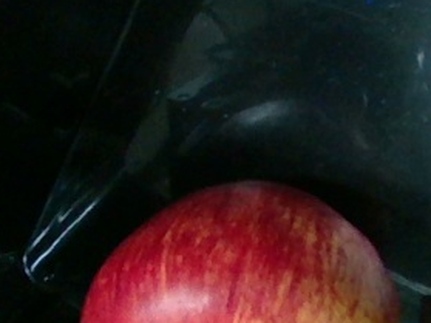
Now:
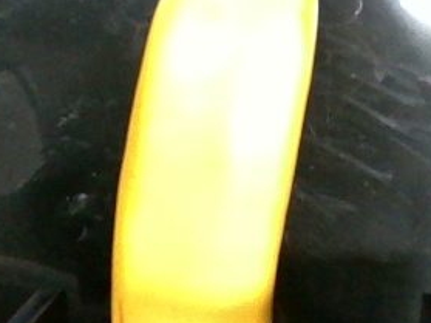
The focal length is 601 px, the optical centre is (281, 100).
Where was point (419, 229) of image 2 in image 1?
out of view
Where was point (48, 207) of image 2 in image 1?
out of view
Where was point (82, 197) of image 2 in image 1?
out of view
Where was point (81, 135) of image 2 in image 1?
out of view
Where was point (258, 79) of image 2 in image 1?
out of view
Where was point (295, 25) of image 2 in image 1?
out of view
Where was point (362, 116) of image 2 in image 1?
out of view
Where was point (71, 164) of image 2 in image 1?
out of view
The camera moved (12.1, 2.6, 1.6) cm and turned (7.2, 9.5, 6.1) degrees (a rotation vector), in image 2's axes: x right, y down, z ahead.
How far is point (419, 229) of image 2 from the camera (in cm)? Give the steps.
Match in image 1: out of view, so can't triangulate
Depth ≈ 15.8 cm
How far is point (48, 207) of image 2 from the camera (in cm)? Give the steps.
Match in image 1: out of view, so can't triangulate
Depth ≈ 15.5 cm
